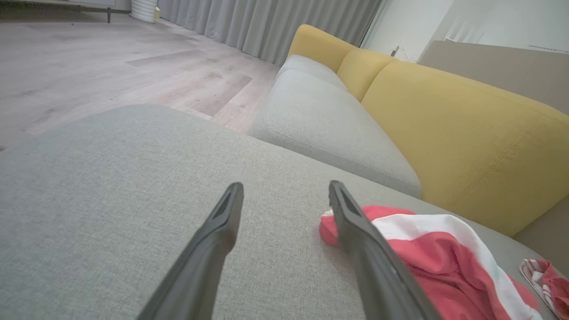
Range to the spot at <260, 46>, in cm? 337.4 centimeters
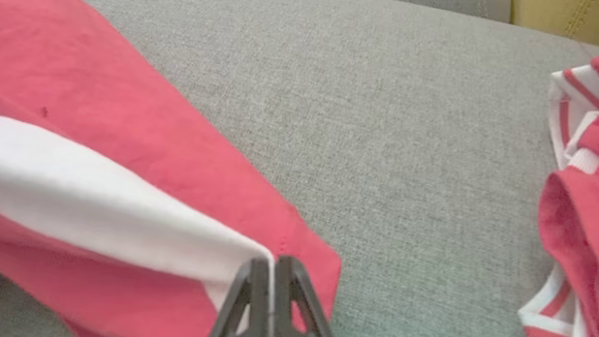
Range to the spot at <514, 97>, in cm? 25.1 centimeters
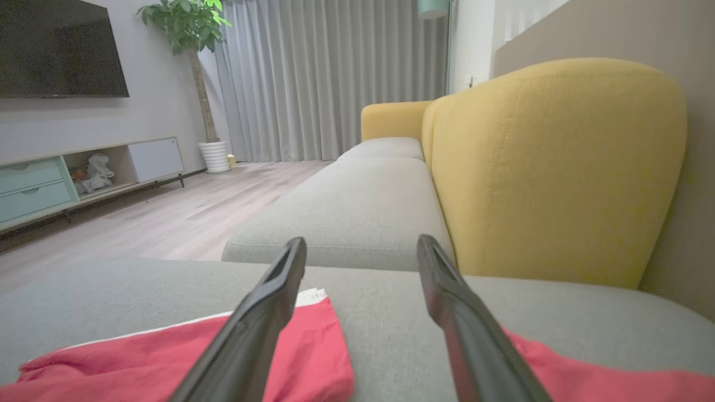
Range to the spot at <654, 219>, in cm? 42.5 centimeters
